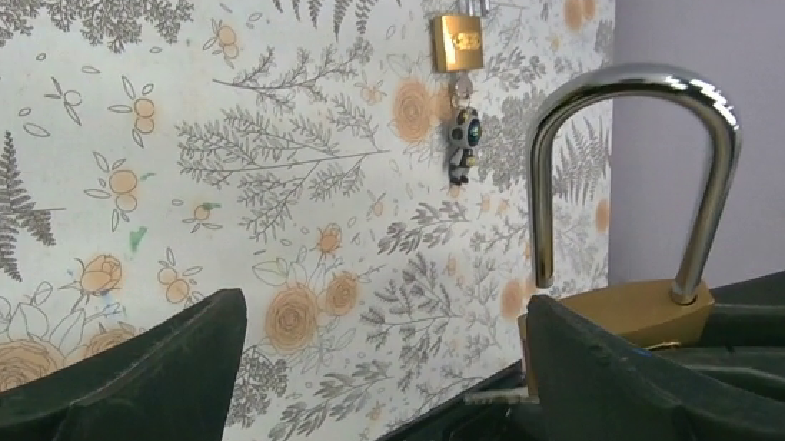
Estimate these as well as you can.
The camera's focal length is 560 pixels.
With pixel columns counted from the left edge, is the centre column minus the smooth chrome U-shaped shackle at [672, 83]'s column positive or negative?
negative
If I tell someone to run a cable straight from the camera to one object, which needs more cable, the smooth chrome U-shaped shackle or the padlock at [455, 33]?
the padlock
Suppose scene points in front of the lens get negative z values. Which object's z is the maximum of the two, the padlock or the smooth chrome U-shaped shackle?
the smooth chrome U-shaped shackle
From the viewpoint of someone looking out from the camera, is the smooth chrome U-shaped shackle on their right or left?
right
